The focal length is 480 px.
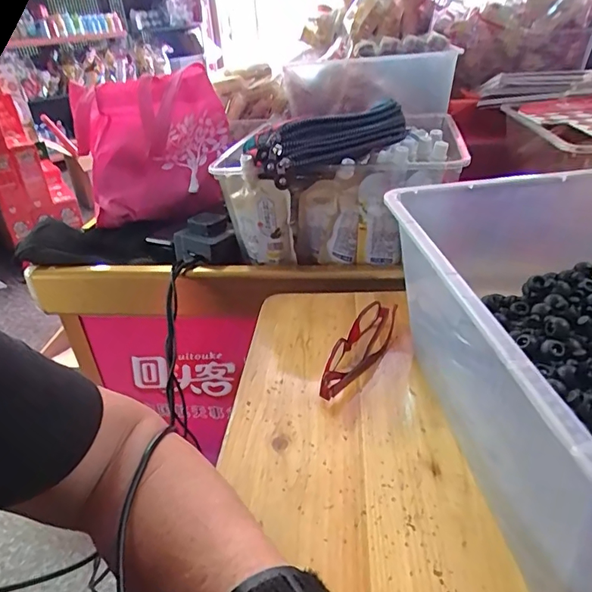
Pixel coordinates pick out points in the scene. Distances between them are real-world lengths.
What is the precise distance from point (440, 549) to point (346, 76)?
674mm

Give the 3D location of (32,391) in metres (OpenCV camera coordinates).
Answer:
(-0.138, 0.050, 0.253)

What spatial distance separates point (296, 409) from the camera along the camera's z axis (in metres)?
0.388

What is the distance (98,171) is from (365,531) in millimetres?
673

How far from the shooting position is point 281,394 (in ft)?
1.330

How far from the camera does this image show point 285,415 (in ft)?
1.253

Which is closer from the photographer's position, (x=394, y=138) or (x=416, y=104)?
(x=394, y=138)

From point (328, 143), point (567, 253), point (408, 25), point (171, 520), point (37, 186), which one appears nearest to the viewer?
point (171, 520)

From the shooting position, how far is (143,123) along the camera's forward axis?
2.416ft

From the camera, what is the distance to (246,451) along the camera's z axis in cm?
35.5

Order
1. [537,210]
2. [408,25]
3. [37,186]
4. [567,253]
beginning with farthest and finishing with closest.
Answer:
[37,186] → [408,25] → [567,253] → [537,210]

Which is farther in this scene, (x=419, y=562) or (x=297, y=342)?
(x=297, y=342)

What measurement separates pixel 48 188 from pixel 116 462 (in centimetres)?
221.6

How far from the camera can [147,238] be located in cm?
70.7

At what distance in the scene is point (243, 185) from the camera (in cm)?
57.2

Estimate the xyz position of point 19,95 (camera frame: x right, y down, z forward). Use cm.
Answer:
(-134.6, -97.8, 235.1)

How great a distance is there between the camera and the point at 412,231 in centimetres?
32.2

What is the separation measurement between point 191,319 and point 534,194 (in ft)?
1.472

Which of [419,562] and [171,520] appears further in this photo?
[419,562]

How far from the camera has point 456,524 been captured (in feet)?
0.953

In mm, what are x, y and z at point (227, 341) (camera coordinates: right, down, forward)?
(-95, 63, 671)

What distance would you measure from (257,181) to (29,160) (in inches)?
76.37

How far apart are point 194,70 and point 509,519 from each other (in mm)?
696
